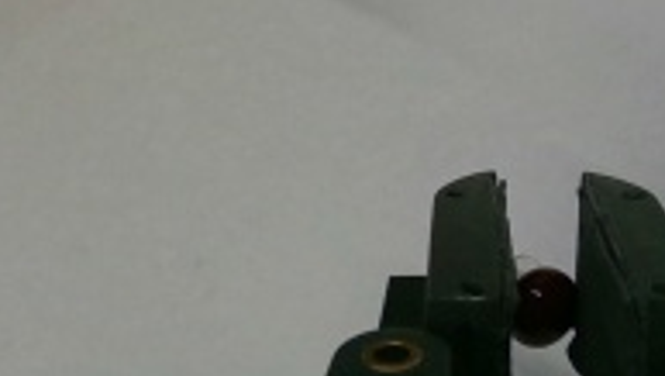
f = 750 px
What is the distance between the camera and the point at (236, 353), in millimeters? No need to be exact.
149
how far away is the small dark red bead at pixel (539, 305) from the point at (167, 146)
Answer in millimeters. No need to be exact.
117
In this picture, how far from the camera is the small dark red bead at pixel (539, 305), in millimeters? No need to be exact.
84
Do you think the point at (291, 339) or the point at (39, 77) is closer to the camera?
point at (291, 339)
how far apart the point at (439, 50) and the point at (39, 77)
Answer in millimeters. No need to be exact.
105
